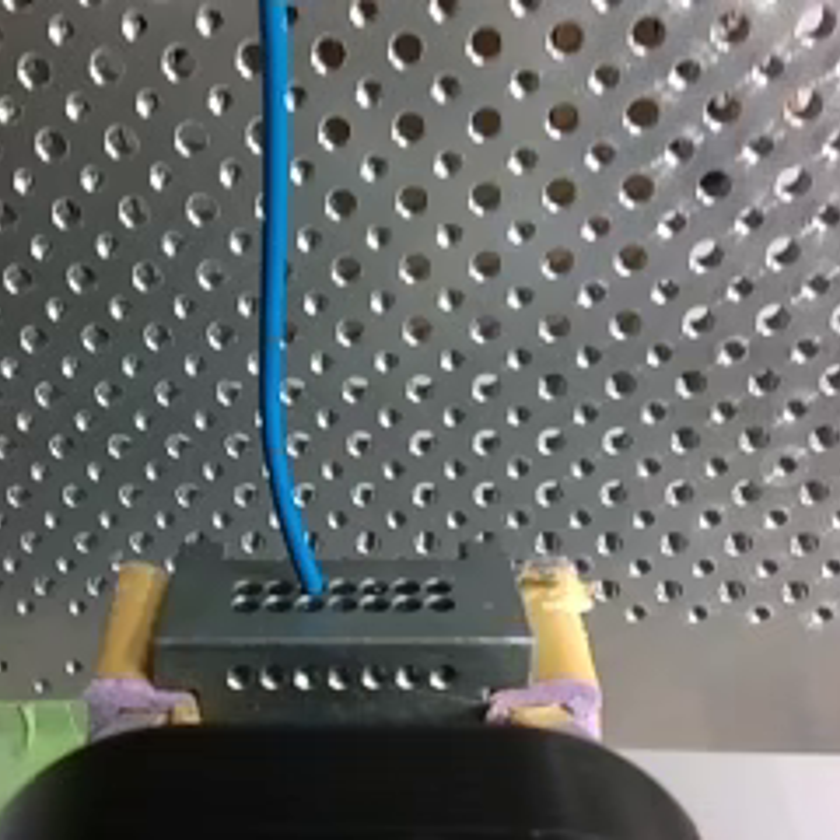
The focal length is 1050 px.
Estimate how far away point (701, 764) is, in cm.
40.0
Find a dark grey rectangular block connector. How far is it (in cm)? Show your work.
Pixel: (393, 649)
Edges: (159, 635), (530, 635)
Apparent span = 530 - 159 = 371 px
Actual span ~ 3.8 cm
Depth = focal length * actual span / apparent span = 1050 * 3.8 / 371 = 10.8 cm
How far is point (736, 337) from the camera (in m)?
0.304
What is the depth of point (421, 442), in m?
0.338
